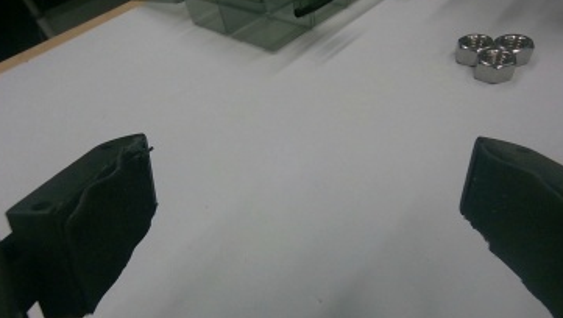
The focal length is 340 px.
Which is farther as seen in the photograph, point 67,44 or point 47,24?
point 47,24

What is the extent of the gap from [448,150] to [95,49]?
351 mm

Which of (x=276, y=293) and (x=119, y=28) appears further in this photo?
(x=119, y=28)

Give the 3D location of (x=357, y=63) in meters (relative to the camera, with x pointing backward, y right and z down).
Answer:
(-0.253, 0.057, -0.071)

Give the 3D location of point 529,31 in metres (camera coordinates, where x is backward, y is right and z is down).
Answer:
(-0.244, 0.180, -0.092)

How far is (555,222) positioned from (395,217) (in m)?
0.092

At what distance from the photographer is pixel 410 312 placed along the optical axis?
126mm

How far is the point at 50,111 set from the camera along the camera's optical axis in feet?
0.917

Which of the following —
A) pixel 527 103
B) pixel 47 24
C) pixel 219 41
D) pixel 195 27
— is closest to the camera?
pixel 527 103

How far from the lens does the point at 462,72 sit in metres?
0.224

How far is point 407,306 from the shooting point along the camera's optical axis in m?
0.128

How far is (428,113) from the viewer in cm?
20.2

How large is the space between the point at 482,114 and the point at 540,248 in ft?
0.475

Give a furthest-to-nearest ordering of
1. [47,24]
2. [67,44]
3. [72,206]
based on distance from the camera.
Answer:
[47,24], [67,44], [72,206]

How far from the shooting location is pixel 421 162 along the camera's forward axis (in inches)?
6.92

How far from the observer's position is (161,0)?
0.415m

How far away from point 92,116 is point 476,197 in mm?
268

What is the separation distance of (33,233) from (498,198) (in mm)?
99

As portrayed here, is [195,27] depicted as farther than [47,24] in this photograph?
No

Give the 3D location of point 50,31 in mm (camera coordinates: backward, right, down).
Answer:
(-1417, -964, -531)

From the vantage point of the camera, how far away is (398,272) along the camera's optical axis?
13.8 cm

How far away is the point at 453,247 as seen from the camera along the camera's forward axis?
141mm

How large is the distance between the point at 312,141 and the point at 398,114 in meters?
0.055
